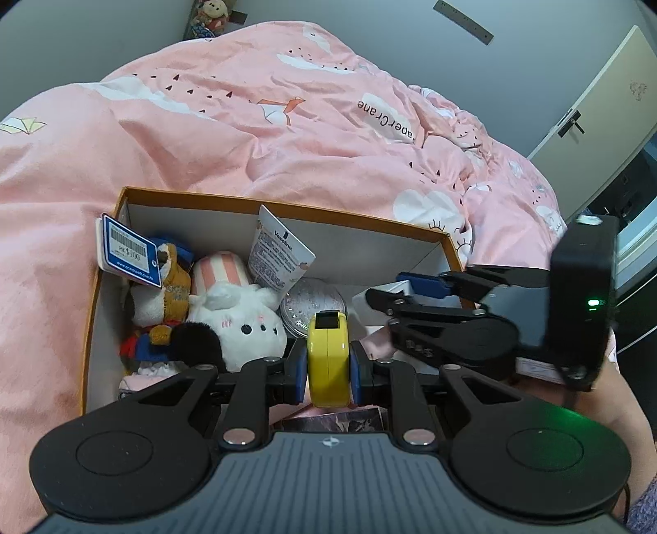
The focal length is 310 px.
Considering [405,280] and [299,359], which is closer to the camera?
[299,359]

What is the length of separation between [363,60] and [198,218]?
114.9cm

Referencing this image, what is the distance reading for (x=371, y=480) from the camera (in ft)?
0.151

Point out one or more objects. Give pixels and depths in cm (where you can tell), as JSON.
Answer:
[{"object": "tagged plush toy", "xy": [164, 287], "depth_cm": 20.3}, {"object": "Vaseline tube", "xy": [276, 254], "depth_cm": 24.1}, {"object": "open orange-rimmed cardboard box", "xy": [287, 203]}, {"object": "glittery round tin", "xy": [312, 303], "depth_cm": 32.3}, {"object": "rumpled pink duvet", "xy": [287, 123], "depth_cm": 47.0}, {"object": "cupboard door", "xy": [596, 111]}]

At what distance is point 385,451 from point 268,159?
0.367 m

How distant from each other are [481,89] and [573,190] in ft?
3.770

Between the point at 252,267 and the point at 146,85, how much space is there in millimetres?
389

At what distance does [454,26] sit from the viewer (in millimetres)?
1360

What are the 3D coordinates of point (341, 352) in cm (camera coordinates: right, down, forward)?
(0.6, 3.5, 13.6)

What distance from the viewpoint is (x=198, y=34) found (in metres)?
1.431

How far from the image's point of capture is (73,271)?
15.0 cm

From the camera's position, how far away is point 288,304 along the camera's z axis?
312 millimetres

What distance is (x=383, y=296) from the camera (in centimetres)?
24.3

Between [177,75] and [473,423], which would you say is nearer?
[473,423]

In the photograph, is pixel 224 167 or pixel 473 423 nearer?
pixel 473 423

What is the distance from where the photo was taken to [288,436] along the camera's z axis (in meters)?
0.059

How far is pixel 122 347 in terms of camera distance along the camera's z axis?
0.643ft

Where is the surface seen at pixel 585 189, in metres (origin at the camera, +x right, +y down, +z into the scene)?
(2.115, -0.704, 1.803)
